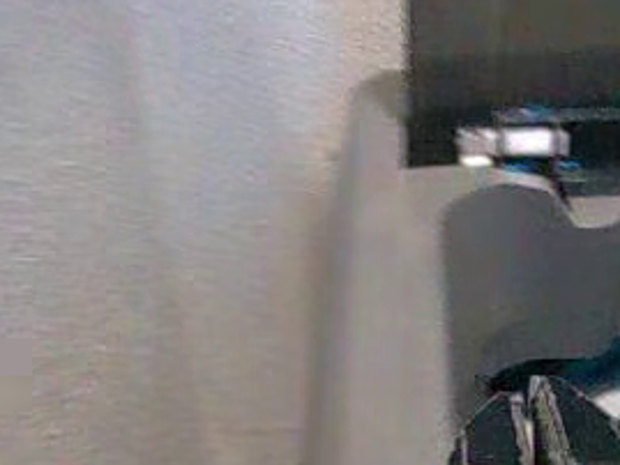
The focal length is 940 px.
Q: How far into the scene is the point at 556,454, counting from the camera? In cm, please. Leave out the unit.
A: 8.5
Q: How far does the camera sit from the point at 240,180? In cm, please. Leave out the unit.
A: 60.1
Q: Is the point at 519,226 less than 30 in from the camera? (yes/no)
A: yes
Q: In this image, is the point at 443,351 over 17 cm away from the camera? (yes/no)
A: yes
